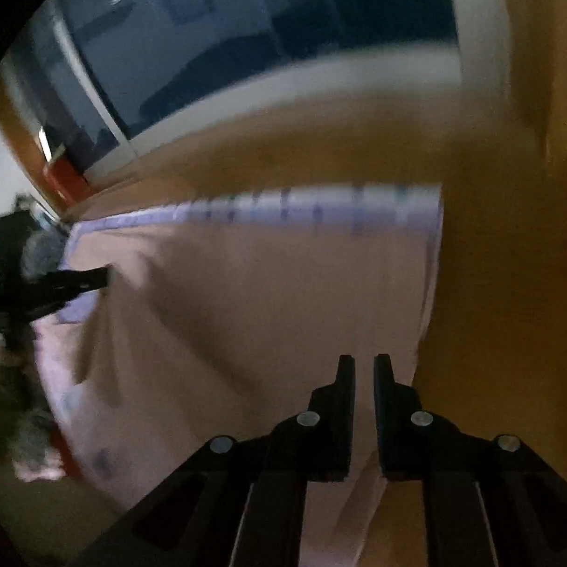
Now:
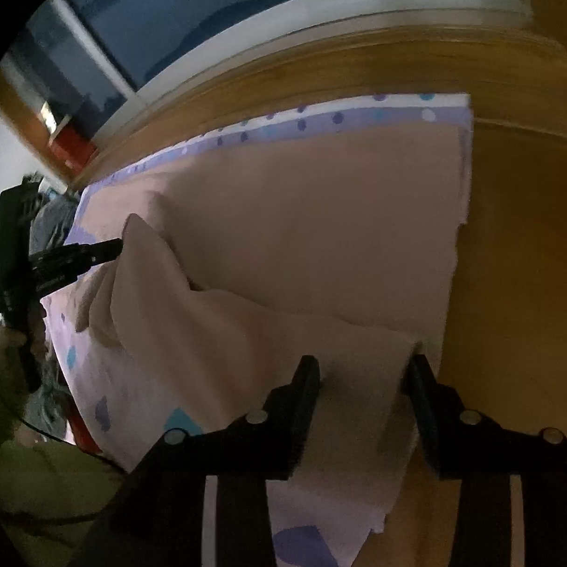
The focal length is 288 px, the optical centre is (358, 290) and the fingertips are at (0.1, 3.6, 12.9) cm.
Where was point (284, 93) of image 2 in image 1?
[271, 169]
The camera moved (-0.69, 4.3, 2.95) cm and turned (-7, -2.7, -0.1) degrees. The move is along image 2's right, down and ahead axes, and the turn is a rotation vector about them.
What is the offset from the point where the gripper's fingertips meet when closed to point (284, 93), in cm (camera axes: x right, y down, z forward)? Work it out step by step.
Match in image 1: (271, 169)
Lens distortion: too large to triangulate
Estimated depth ≈ 22.2 cm
Right of the camera ≈ -7.1 cm
Down from the camera ≈ -18.9 cm
Offset = (right, down, depth) - fingertips = (-7.1, -18.9, 22.2) - (0.1, 3.6, 12.9) = (-7.2, -22.5, 9.3) cm
Between the fingers? no
